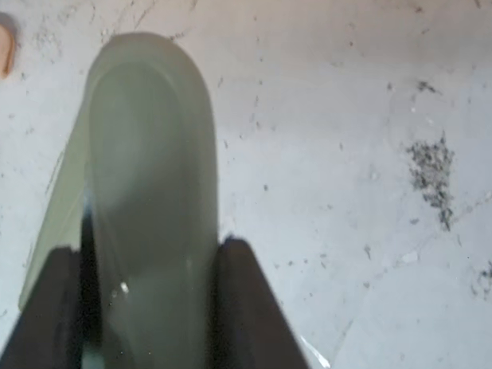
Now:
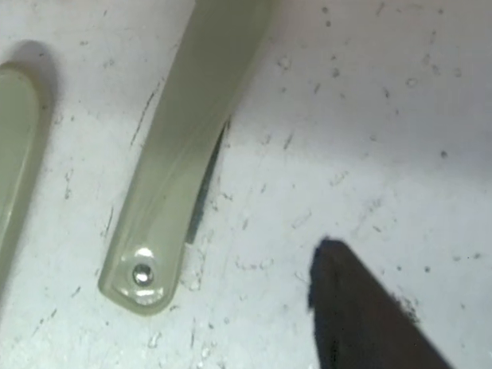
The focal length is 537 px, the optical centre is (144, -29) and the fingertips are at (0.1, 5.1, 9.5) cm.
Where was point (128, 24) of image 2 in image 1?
[44, 100]
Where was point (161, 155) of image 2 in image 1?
[66, 201]
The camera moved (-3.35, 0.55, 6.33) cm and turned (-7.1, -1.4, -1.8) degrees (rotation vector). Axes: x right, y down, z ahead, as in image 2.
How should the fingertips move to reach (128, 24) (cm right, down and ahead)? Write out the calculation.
In image 1: (44, 100)
Lens distortion: small
With the camera's turn undone = (44, 100) rotated by (7.1, 1.4, 1.8) degrees = (57, 28)
Disparity in x = 57 − 128 = -71 px
Pixels from centre = 57 − 144 = -87 px
Depth = (focal length × move right − pixels from centre × move ahead) / disparity = (537 × (-3.35) − (-87) × 6.33) / (-71) = (-1798.95 − (-550.71)) / (-71) = -1248.24 / (-71) = 17.6 cm
Right of the camera = (x − centre x) × depth / focal length = (128 − 144) × 17.6 / 537 = -0.5 cm
Down from the camera = (y − centre y) × depth / focal length = (24 − (-29)) × 17.6 / 537 = 1.7 cm
Offset = (right, down, depth) − fingertips = (-0.5, 1.7, 17.6) − (0.1, 5.1, 9.5) = (-0.6, -3.4, 8.1) cm
Would closing now pinch that exact spot? no
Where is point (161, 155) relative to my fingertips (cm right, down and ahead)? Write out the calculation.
In image 1: (66, 201)
Lens distortion: small
With the camera's turn undone = (66, 201) rotated by (7.1, 1.4, 1.8) degrees = (77, 123)
Disparity in x = 77 − 161 = -84 px
Pixels from centre = 77 − 144 = -67 px
Depth = (focal length × move right − pixels from centre × move ahead) / disparity = (537 × (-3.35) − (-67) × 6.33) / (-84) = (-1798.95 − (-424.11)) / (-84) = -1374.84 / (-84) = 16.4 cm
Right of the camera ≈ 0.5 cm
Down from the camera ≈ 5.2 cm
Offset = (right, down, depth) − fingertips = (0.5, 5.2, 16.4) − (0.1, 5.1, 9.5) = (0.4, 0.1, 6.9) cm
Would closing now pinch that exact spot? no
